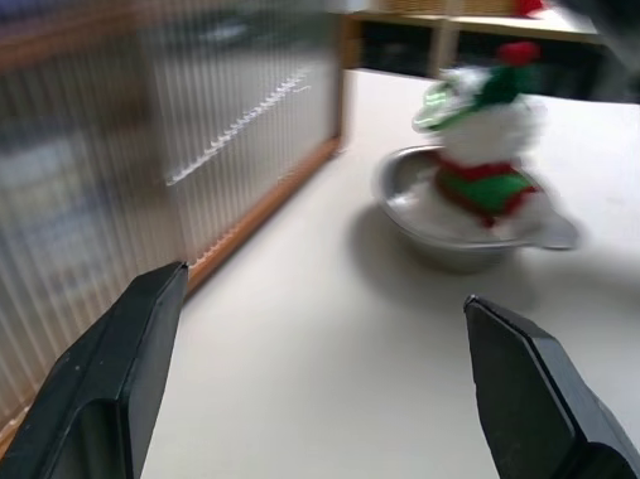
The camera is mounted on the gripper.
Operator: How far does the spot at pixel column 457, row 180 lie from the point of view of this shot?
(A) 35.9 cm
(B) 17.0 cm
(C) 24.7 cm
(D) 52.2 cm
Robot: A
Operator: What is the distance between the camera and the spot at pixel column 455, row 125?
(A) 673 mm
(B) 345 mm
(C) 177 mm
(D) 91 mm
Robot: B
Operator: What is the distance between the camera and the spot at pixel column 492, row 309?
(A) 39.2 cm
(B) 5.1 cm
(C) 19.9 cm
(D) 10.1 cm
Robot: D
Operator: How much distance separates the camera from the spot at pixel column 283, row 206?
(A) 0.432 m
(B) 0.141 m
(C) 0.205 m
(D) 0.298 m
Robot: A
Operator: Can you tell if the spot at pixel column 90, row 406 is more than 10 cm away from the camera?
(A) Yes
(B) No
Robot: B
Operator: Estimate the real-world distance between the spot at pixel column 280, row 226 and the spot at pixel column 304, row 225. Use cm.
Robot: 2.0 cm.
